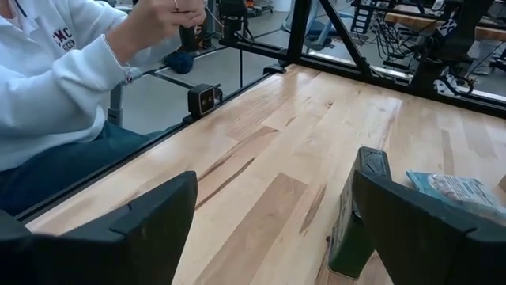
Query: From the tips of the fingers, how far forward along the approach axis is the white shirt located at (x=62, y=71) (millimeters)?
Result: 295 mm.
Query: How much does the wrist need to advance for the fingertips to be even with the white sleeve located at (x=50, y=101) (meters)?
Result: 0.292 m.
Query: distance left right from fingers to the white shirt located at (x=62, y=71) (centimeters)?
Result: Left: 29.4 cm.
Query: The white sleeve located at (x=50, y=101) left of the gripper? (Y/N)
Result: Y.
